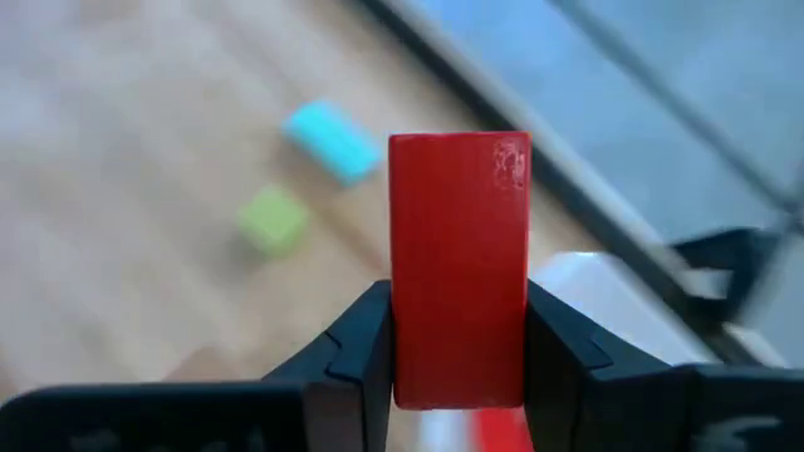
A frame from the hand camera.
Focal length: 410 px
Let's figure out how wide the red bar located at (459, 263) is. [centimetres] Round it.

around 3 centimetres

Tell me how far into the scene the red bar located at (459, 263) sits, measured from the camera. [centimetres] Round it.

around 9 centimetres

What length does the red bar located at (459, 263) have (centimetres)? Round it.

around 6 centimetres

